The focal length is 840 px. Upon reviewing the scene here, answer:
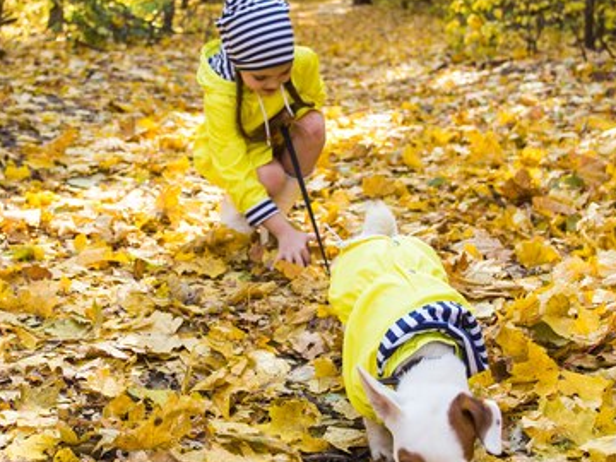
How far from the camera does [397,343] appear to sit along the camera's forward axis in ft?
7.50

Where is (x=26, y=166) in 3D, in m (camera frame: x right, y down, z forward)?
(-1.72, -0.39, 5.10)

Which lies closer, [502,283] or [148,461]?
[148,461]

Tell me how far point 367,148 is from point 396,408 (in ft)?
13.7

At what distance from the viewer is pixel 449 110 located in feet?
24.3

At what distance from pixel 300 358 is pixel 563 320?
3.08 ft

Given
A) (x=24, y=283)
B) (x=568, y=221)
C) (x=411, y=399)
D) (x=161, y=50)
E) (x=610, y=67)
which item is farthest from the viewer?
(x=161, y=50)

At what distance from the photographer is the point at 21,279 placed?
3.47 m

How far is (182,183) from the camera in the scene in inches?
206

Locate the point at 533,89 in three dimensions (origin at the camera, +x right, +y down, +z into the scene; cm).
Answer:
(203, -128, 755)

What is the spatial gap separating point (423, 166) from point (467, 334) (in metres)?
3.21

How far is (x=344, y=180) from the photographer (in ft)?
17.5

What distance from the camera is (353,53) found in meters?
12.8

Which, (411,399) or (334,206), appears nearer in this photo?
(411,399)

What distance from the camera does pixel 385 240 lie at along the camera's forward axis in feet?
9.51

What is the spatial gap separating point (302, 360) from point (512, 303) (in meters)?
0.82

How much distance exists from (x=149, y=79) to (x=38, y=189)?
12.8 ft

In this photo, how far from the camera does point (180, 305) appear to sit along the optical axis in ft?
11.0

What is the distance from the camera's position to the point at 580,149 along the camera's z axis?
17.4ft

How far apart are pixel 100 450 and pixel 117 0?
9.16m

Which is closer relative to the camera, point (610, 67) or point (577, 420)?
point (577, 420)

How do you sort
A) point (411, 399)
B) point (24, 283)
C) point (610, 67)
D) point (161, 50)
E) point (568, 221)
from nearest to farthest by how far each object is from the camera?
1. point (411, 399)
2. point (24, 283)
3. point (568, 221)
4. point (610, 67)
5. point (161, 50)

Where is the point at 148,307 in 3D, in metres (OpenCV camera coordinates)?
(-0.63, 0.30, 3.32)
